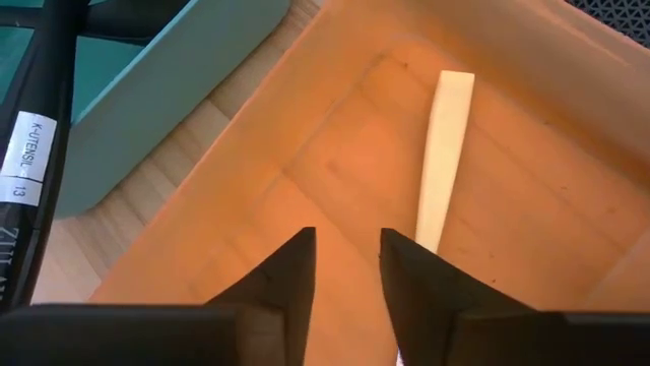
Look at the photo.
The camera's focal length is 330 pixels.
**How far away from the viewer does the pale yellow handle at [440, 162] sit?
A. 11 centimeters B. 17 centimeters C. 27 centimeters**
B

**So how far is the pale yellow handle at [440, 162] from the spot at pixel [639, 285]?
A. 19 centimeters B. 11 centimeters C. 32 centimeters**
B

**The spot at pixel [639, 285] is how far from the camera?
A. 32 centimeters B. 8 centimeters C. 65 centimeters D. 16 centimeters**
D

**Who is nearer to the camera, the spot at pixel [378, 154] or the spot at pixel [634, 76]?
A. the spot at pixel [634, 76] B. the spot at pixel [378, 154]**
A

